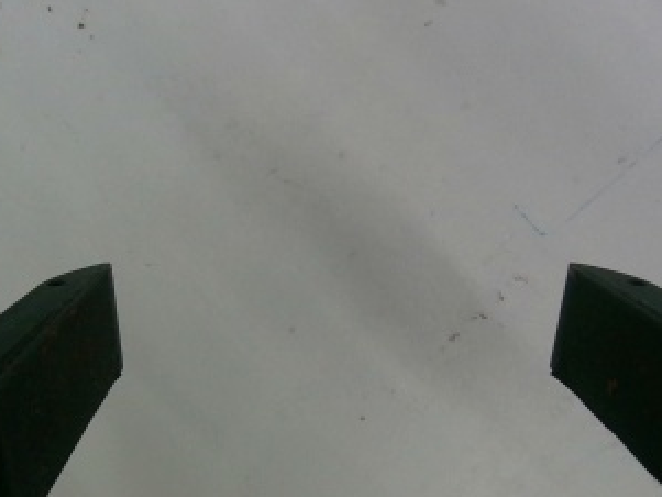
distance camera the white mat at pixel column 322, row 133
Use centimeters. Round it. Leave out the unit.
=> 16
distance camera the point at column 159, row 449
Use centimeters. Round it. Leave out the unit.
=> 19
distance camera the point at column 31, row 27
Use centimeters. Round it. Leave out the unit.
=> 17
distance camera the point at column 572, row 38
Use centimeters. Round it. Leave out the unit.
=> 16
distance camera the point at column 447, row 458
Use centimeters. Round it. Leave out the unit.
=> 18
